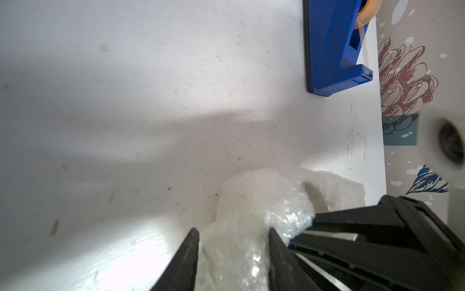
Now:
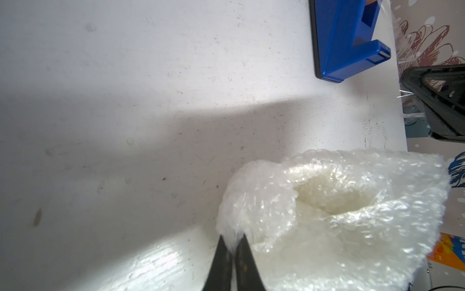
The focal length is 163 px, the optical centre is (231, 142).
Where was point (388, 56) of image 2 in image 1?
[370, 78]
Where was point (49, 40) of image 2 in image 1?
[67, 60]
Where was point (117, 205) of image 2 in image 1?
[126, 213]
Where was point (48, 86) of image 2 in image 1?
[65, 104]
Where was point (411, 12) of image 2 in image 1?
[393, 30]
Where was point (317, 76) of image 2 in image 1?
[308, 90]
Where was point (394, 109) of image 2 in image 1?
[374, 120]
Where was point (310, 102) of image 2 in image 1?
[301, 115]
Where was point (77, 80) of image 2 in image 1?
[92, 98]
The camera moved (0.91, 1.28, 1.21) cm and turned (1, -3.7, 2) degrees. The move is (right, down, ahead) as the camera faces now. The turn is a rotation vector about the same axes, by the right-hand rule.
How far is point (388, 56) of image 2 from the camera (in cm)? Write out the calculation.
Match in image 1: (370, 78)
Lens distortion: small, but non-square pixels can throw off triangulation
Depth: about 19.5 cm
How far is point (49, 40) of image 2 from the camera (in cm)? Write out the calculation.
Match in image 1: (67, 60)
Lens distortion: small, but non-square pixels can throw off triangulation
Depth: about 8.9 cm
